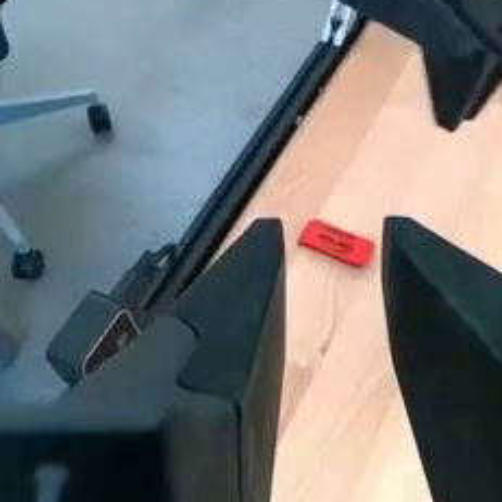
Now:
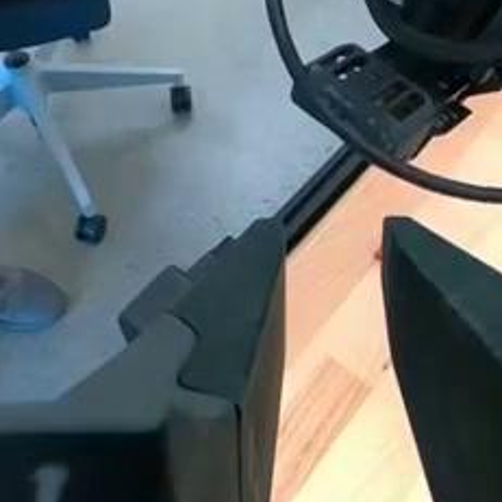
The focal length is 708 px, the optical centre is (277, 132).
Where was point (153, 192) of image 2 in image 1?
[86, 216]
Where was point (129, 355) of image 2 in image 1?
on the gripper
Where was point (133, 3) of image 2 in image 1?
[31, 30]
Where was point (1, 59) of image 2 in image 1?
out of view
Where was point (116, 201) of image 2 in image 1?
[48, 232]
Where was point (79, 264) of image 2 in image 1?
[22, 303]
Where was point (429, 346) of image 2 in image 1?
on the gripper
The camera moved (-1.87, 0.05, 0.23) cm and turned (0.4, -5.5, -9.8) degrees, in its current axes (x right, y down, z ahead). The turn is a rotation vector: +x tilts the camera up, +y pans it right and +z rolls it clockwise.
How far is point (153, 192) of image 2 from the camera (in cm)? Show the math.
In image 1: (86, 216)
Lens distortion: small
Without the rotation = (86, 216) rotated by (-0.4, 5.5, 9.8) degrees = (145, 192)
Disparity in x = 145 - 153 = -8 px, too small to triangulate
Depth ≈ 151.1 cm
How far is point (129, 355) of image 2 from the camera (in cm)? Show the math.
In image 1: it moves with the camera, so can't triangulate
Depth ≈ 6.6 cm
